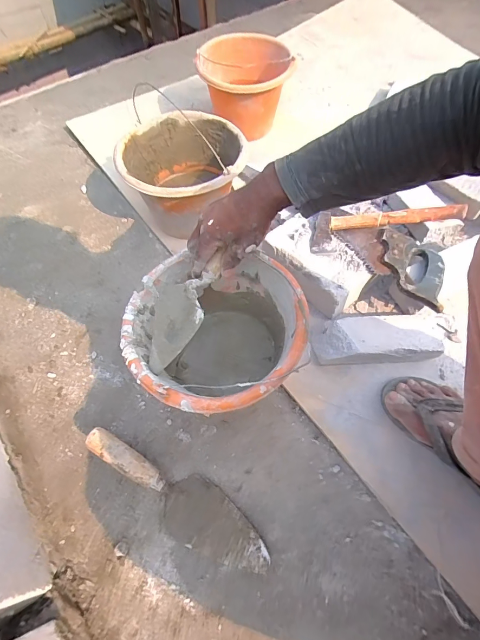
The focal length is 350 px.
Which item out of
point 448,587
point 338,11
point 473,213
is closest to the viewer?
point 448,587

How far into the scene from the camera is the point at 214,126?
0.757m

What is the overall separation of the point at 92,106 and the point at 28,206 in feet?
1.707

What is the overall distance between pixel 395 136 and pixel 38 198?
2.934 ft

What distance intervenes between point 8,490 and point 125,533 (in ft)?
0.582

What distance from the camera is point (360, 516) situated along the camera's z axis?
1.659 feet

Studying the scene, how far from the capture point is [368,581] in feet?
1.539

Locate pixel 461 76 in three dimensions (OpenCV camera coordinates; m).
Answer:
(0.189, -0.208, 0.297)

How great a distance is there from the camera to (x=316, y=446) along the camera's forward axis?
55.4cm

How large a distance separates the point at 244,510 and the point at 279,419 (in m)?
0.146

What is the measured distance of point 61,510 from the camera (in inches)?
20.51

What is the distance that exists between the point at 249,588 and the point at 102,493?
252mm

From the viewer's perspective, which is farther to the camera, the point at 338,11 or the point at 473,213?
the point at 338,11

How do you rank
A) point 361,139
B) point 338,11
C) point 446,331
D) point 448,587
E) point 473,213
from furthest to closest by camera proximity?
1. point 338,11
2. point 473,213
3. point 446,331
4. point 448,587
5. point 361,139

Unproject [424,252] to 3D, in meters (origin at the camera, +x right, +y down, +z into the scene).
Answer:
(0.330, -0.122, 0.623)

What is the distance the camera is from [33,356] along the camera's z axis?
65.6 cm

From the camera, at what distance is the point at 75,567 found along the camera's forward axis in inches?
19.02

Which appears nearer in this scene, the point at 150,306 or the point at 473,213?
the point at 150,306

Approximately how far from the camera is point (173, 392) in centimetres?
43.1

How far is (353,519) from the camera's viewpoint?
503mm

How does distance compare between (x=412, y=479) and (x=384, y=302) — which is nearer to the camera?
(x=412, y=479)

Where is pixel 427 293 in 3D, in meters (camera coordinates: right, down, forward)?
(0.312, -0.045, 0.580)

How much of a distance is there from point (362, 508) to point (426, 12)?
211.9 cm
